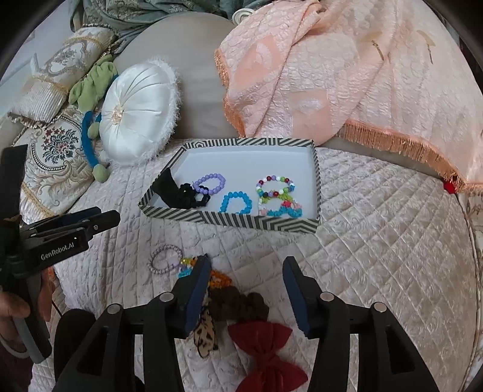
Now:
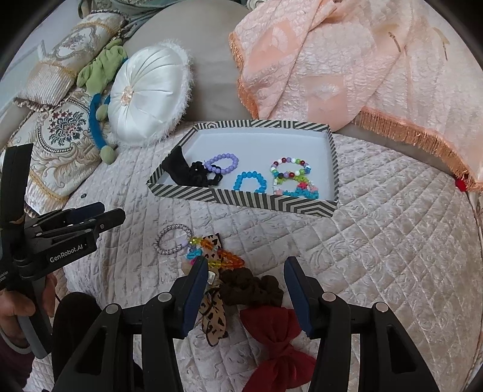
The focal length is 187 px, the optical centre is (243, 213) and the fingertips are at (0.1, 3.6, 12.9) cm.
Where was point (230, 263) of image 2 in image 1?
[218, 282]
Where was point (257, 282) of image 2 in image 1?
[244, 300]
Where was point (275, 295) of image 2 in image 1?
[260, 311]
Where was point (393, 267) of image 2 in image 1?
[377, 278]
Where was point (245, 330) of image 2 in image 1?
[234, 343]
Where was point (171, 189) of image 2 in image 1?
[162, 211]
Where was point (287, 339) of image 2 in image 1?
[273, 350]
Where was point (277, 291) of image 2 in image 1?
[263, 307]
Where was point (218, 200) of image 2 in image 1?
[206, 221]
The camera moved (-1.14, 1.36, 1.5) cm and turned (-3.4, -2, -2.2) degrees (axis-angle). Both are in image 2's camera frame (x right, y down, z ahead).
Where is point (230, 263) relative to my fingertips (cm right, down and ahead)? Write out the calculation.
Match in image 1: (218, 282)
Lens distortion: small
With the camera's turn undone = (218, 282) rotated by (3.4, 2, 2.2) degrees = (223, 269)
Disparity in x = 223 - 230 = -7 px, too small to triangulate
Depth by eye: about 21.0 cm
Right of the camera: about -1.4 cm
Down from the camera: about 5.8 cm
From the fingertips = (right, down, depth) - fingertips = (-1.4, 5.8, 21.0) - (0.1, 3.6, 12.9) = (-1.5, 2.2, 8.1) cm
Between the fingers? no
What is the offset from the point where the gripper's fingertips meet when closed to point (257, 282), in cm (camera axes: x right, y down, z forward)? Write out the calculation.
Match in image 1: (244, 300)
Lens distortion: too large to triangulate
Depth by eye: about 19.0 cm
Right of the camera: about 1.6 cm
Down from the camera: about 7.4 cm
From the fingertips = (right, down, depth) - fingertips = (1.6, 7.4, 19.0) - (0.1, 3.6, 12.9) = (1.5, 3.8, 6.1) cm
Between the fingers? no
